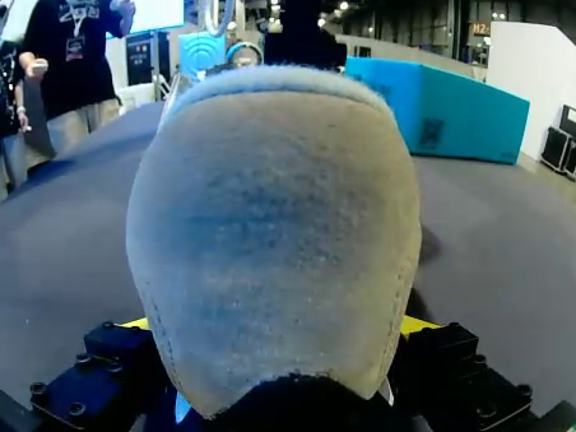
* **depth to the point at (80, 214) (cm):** 22
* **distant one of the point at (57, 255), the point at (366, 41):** point at (366, 41)
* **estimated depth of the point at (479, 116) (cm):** 34
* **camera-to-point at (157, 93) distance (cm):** 344
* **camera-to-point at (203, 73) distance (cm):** 261
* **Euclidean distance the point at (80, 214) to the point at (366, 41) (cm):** 609
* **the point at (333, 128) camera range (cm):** 5
